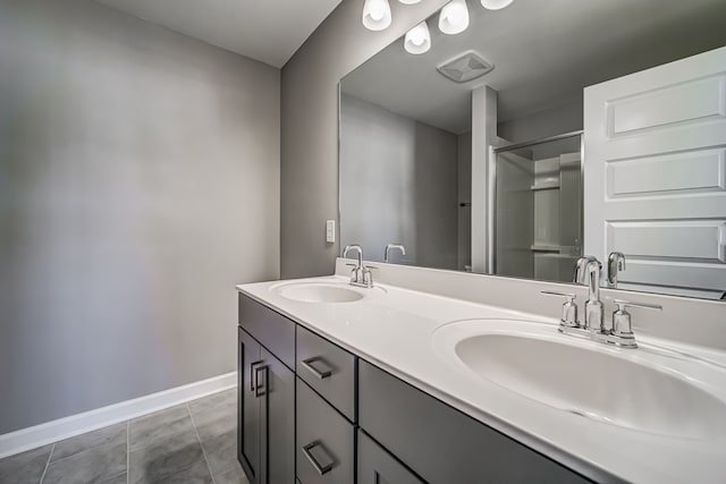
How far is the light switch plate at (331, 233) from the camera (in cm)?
179.3
